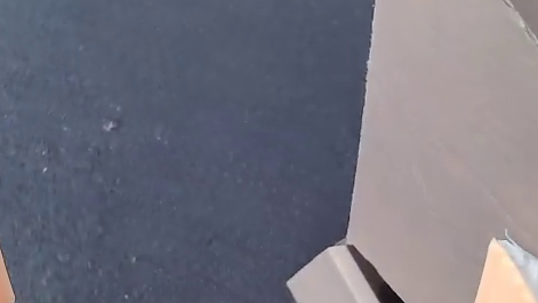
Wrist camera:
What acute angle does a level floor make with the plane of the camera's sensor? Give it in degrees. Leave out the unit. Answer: 22
